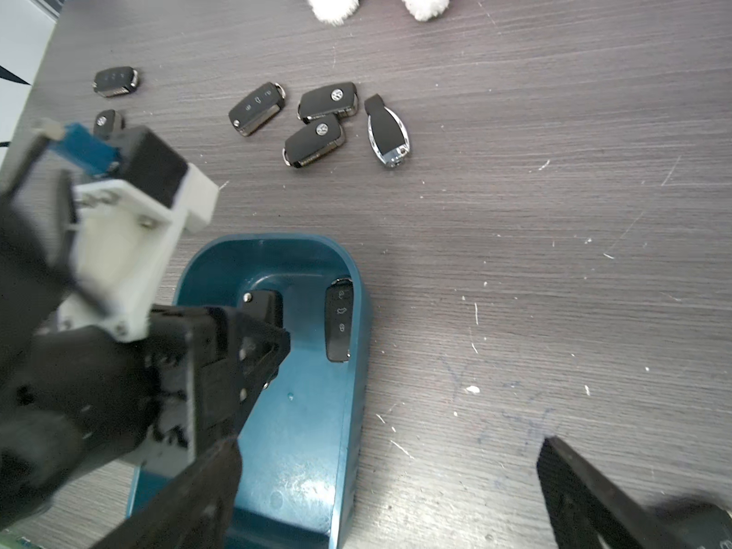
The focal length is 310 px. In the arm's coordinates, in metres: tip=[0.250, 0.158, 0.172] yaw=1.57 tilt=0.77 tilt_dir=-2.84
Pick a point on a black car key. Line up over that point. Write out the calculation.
Black car key: pixel (261, 105)
Spot straight below the gripper: (456, 399)
Gap right in the picture ≈ -0.206 m
Gap up in the picture ≈ 0.290 m
Picture right, in the arm's axes = (cos(yaw), sin(yaw)) = (cos(1.57), sin(1.57)) = (0.001, 1.000)
Picture up, in the arm's axes = (-sin(yaw), cos(yaw)) = (-1.000, 0.001)
Move = gap right × picture right + gap up × picture up = -0.206 × (0.001, 1.000) + 0.290 × (-1.000, 0.001) = (-0.290, -0.206) m
Target = tip + move = (0.250, 0.158) + (-0.290, -0.206) = (-0.040, -0.048) m
Length of the move = √((-0.290)² + (-0.206)²) = 0.356 m
Already lined up (within 0.02 m)? 0.356 ≥ 0.02, so no
